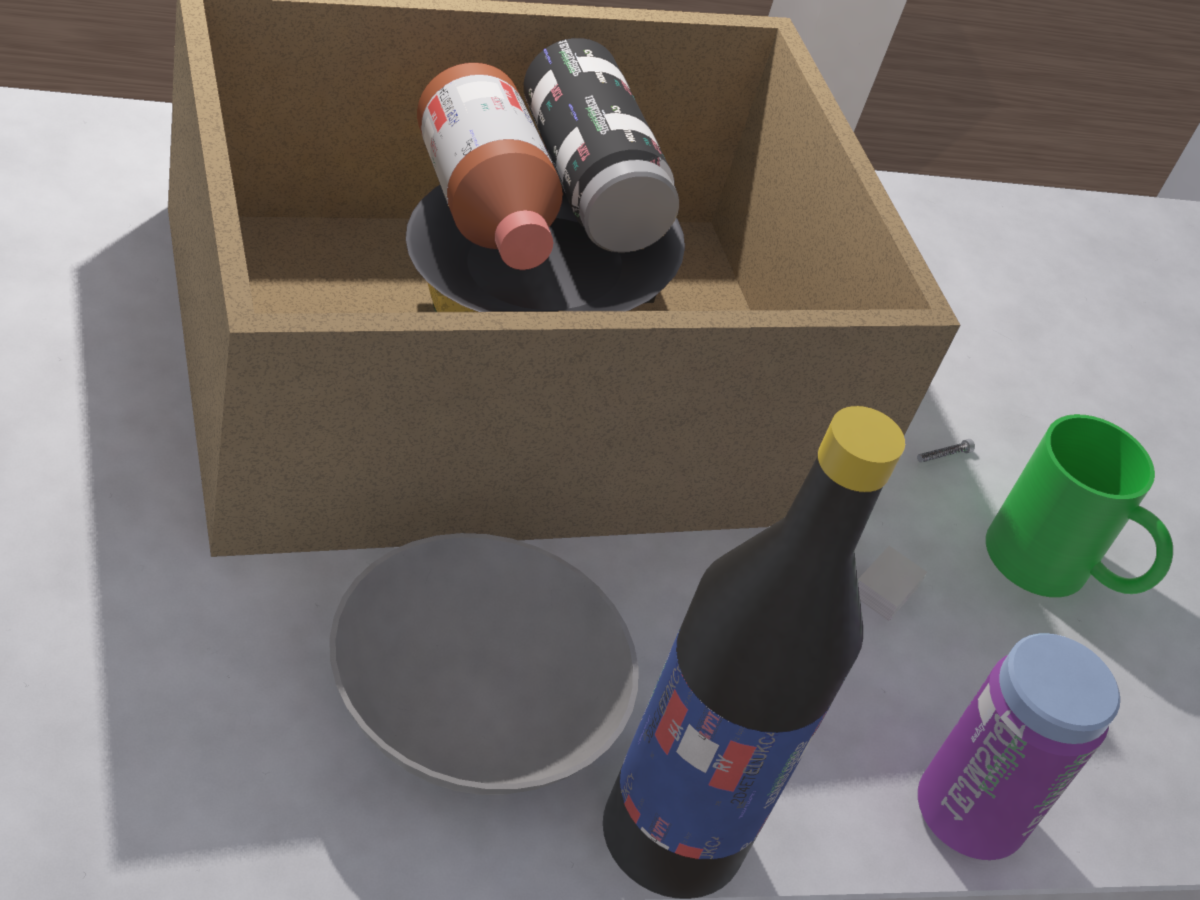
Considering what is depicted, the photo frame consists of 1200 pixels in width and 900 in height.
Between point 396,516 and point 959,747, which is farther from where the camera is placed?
point 396,516

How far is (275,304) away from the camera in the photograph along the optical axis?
1.052 m

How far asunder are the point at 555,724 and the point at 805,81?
0.453 meters

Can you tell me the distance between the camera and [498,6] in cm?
103.8

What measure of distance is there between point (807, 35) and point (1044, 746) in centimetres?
160.9

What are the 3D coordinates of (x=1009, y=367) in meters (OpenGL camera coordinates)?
(0.293, 0.059, -1.180)

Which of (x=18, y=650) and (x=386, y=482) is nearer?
(x=18, y=650)

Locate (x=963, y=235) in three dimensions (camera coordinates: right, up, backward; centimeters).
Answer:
(28.2, 16.6, -128.0)

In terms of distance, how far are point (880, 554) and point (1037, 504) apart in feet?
0.327

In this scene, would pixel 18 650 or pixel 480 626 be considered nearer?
pixel 18 650

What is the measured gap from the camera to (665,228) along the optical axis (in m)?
0.959

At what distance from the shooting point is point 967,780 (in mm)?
847

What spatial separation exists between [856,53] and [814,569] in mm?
1718

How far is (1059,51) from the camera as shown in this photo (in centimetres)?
321.6

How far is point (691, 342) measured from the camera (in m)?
0.875

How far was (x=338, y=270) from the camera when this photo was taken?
3.568 feet

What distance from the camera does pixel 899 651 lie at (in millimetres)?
973

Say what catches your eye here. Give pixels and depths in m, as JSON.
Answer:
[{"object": "mug", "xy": [1073, 517], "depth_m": 0.981}]
